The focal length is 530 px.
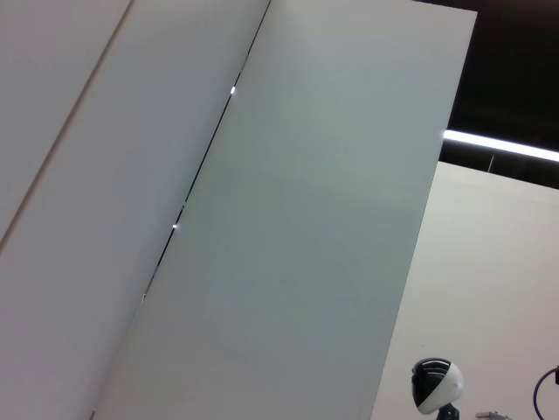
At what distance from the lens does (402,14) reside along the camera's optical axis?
3.335 feet

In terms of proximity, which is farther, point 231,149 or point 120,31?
point 231,149

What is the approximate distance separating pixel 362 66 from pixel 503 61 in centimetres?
263.4

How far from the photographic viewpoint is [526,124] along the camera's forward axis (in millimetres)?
3623

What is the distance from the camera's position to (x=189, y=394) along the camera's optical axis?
2.632 ft

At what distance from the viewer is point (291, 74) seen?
998 millimetres

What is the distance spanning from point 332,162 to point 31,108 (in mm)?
542

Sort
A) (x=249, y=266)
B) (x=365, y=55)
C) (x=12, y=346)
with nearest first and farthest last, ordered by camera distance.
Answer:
(x=12, y=346) → (x=249, y=266) → (x=365, y=55)

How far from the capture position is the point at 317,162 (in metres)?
0.92

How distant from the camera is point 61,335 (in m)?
0.64

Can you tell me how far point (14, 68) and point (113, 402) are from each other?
1.795 feet

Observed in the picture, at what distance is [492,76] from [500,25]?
440 millimetres

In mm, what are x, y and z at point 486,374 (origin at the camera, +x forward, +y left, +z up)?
(2748, -1085, -830)

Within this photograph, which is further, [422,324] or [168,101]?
[422,324]

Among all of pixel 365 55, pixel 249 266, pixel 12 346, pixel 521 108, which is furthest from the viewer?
pixel 521 108

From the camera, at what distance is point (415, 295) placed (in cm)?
293.3

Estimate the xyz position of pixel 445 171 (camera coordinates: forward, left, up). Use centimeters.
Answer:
(334.1, -107.0, 25.9)

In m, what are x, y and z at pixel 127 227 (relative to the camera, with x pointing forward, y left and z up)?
(0.726, 0.199, -0.020)

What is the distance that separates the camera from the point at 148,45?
64.4 cm

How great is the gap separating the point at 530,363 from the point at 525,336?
0.471ft

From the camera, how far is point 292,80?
99.3cm

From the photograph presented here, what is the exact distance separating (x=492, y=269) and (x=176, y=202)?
2.60 m

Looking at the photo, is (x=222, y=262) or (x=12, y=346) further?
(x=222, y=262)
